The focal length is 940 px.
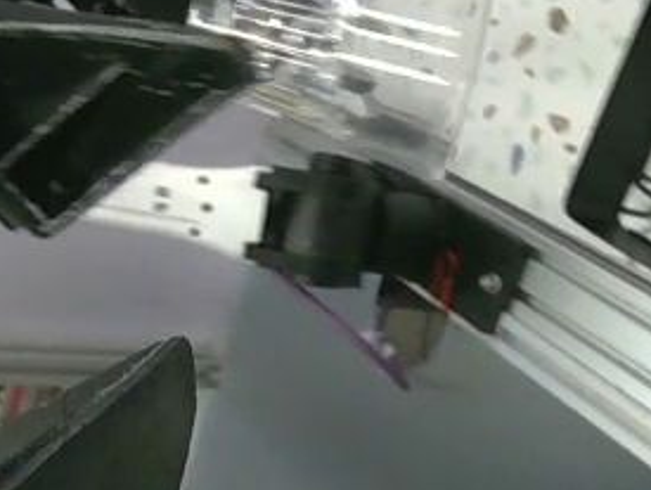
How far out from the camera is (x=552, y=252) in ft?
1.974

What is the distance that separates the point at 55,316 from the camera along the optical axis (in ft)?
2.974

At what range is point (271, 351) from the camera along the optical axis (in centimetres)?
89.4

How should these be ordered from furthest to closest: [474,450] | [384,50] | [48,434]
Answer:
1. [474,450]
2. [384,50]
3. [48,434]

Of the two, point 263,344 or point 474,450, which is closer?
point 474,450

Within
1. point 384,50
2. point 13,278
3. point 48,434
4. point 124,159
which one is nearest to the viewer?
point 48,434

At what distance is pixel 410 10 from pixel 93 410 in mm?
150

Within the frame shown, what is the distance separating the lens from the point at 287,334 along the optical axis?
87.2 cm

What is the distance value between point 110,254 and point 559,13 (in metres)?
0.491

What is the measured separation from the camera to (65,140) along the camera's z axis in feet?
0.892

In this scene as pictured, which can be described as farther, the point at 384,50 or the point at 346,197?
the point at 346,197

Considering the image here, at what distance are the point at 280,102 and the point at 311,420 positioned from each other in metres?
0.603

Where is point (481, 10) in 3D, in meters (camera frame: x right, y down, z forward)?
(0.039, -0.059, 0.232)

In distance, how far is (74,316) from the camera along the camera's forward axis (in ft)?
3.004

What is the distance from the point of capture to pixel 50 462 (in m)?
0.102

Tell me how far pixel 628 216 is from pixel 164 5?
0.329m

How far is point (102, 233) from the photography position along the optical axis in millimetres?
903

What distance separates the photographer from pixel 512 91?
65.7 cm

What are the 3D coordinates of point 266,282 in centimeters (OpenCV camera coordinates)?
(-5.5, 3.7, 91.7)

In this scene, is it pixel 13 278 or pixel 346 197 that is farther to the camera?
pixel 13 278

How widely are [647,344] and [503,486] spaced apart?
15.4 cm

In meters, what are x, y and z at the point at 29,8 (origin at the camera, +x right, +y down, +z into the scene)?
(-0.076, -0.062, 0.256)

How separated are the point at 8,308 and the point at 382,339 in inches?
14.13
